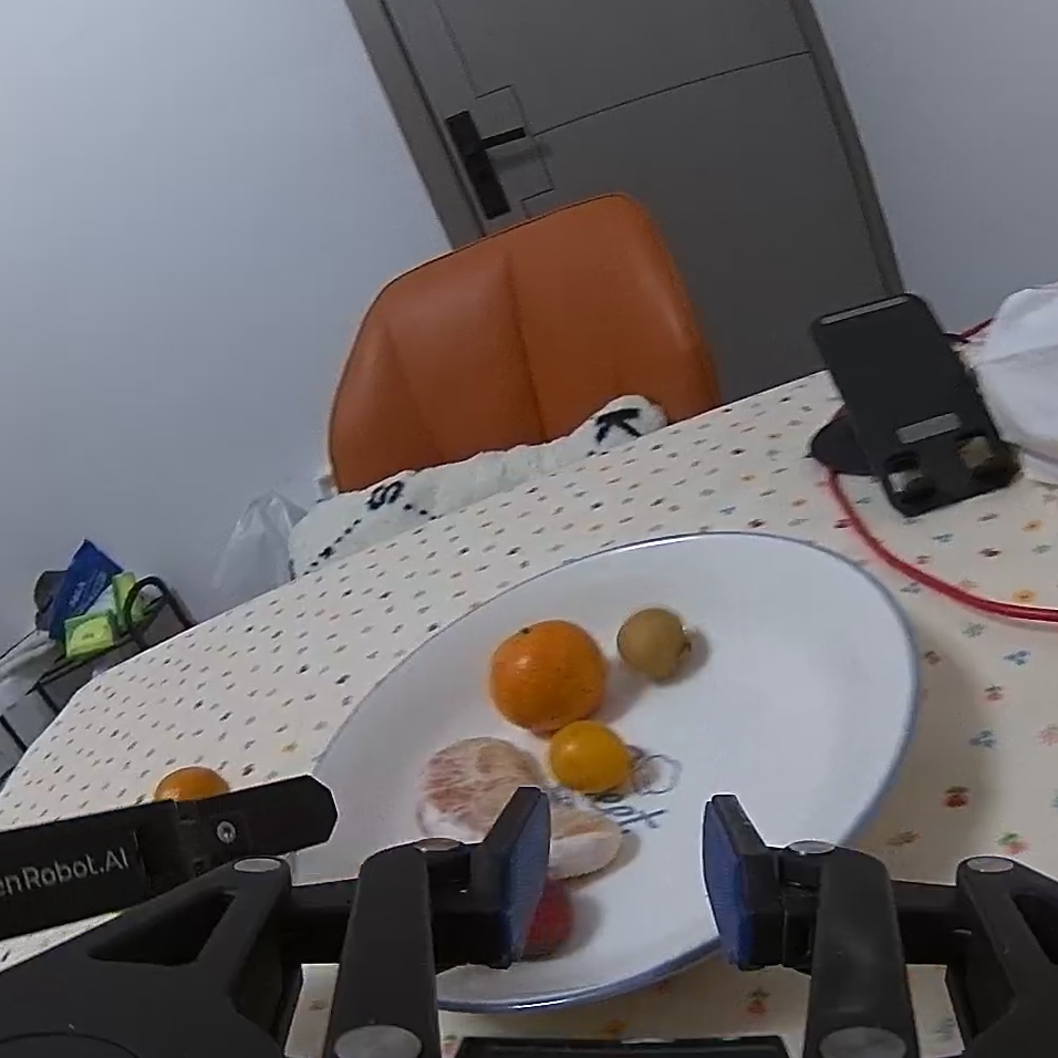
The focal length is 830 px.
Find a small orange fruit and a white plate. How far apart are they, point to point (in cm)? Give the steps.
Small orange fruit: pixel (589, 758), depth ≈ 25.9 cm
White plate: pixel (792, 708), depth ≈ 25.9 cm
Gap in the image plane ≈ 6.7 cm
Depth gap = 25.9 - 25.9 = 0.0 cm
Straight-line distance = sqrt(gap in the image plane^2 + depth gap^2) = sqrt(6.7^2 + 0.0^2) = 6.7 cm
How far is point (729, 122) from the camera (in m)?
1.47
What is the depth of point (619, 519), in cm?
45.4
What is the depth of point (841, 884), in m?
0.09
